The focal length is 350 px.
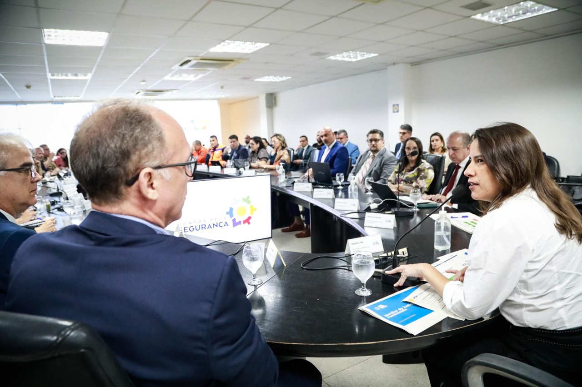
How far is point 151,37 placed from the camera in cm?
443

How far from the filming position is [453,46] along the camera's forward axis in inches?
227

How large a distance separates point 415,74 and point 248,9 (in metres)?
4.85

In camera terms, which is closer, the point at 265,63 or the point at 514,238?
the point at 514,238

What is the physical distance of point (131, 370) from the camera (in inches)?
25.3

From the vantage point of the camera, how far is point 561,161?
5500mm

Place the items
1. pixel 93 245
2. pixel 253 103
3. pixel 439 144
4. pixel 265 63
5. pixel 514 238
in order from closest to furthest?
pixel 93 245 → pixel 514 238 → pixel 439 144 → pixel 265 63 → pixel 253 103

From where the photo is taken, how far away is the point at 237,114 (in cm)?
1409

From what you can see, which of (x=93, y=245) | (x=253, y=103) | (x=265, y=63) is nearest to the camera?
(x=93, y=245)

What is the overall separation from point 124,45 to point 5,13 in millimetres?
1550

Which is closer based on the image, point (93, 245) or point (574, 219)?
point (93, 245)

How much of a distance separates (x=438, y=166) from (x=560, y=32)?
3.34 meters

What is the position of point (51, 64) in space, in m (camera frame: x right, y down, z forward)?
(-3.81, -2.05, 5.63)

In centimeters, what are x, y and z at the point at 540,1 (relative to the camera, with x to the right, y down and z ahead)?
(271, -208, 385)

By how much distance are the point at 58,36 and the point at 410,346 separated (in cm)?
513

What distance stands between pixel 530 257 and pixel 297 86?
9.75m

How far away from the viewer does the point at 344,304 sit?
3.78 ft

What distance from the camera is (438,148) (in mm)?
5438

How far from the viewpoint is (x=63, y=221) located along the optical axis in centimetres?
235

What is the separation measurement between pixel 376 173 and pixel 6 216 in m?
3.30

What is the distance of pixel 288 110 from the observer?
444 inches

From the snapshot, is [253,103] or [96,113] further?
[253,103]

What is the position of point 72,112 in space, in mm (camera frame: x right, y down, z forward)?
(-7040, -2621, 11453)
